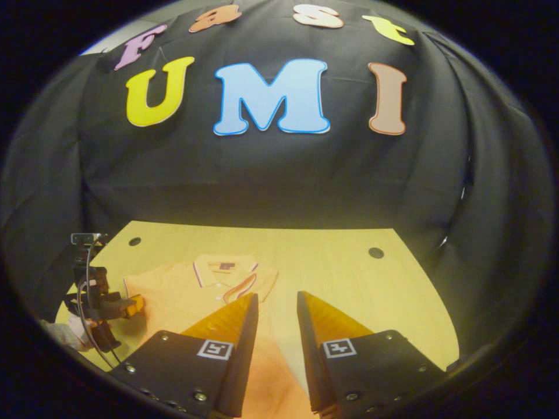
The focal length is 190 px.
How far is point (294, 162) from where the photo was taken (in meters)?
0.563

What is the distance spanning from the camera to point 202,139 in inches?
21.09

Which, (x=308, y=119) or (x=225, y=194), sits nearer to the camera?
(x=308, y=119)

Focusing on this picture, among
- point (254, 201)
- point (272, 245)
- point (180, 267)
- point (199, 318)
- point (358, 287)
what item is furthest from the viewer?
point (254, 201)

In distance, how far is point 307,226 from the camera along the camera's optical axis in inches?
26.33

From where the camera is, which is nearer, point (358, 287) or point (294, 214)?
point (358, 287)

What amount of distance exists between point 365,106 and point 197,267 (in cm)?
73.2

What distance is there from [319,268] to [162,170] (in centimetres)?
65.4

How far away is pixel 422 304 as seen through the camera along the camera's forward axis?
0.306 metres

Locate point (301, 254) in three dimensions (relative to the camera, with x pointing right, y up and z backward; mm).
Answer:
(66, -151, -532)

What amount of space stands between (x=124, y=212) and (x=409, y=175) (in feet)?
3.992

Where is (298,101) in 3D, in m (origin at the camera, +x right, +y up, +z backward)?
(0.057, 0.365, -0.468)

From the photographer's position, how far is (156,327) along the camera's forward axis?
0.254 metres

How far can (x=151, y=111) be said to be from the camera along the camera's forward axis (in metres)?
0.464

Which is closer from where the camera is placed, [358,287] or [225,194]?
[358,287]

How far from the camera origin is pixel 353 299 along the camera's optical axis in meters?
0.367

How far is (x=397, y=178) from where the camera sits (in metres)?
0.555

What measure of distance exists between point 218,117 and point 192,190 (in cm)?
30.1

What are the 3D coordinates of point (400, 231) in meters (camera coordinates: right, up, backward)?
(0.487, -0.096, -0.630)

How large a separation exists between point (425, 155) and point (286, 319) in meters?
0.708

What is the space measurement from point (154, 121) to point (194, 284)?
0.624 metres

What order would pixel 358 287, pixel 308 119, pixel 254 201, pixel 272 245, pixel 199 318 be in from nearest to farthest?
pixel 199 318 < pixel 358 287 < pixel 308 119 < pixel 272 245 < pixel 254 201

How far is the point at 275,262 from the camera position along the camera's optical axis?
1.644ft
